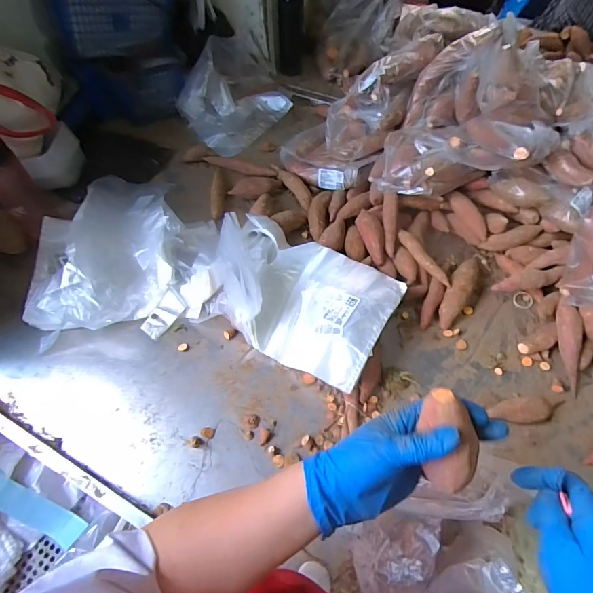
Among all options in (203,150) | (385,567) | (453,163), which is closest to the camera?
(385,567)

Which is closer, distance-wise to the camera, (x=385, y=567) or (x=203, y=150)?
(x=385, y=567)

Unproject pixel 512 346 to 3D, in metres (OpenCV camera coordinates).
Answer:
(0.356, 0.082, 0.636)

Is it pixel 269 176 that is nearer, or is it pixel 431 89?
pixel 431 89

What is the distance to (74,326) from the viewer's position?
614 mm

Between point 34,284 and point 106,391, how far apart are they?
0.222 meters

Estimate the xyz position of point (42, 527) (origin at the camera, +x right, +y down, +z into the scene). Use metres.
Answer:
(-0.574, 0.522, 0.871)

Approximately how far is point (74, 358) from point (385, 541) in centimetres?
52.2

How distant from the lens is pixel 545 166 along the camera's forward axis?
0.636 metres

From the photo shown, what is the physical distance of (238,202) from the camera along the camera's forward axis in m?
0.812

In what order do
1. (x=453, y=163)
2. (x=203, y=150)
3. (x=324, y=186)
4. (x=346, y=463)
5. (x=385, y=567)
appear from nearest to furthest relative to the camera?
(x=346, y=463) → (x=385, y=567) → (x=453, y=163) → (x=324, y=186) → (x=203, y=150)

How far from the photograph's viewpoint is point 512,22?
2.337 ft

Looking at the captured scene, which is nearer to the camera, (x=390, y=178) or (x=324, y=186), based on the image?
(x=390, y=178)

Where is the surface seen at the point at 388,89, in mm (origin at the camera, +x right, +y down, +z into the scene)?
(171, -384, 717)

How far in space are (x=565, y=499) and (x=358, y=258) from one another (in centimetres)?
46.2

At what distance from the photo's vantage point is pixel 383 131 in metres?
0.724

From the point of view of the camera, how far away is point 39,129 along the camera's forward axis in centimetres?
72.1

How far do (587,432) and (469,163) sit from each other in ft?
1.457

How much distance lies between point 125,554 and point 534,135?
2.400 ft

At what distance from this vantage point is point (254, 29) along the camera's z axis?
95.7 centimetres

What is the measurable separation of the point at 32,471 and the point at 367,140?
1024 millimetres

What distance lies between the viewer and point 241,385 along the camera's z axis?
0.595m

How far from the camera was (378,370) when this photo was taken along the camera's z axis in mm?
608
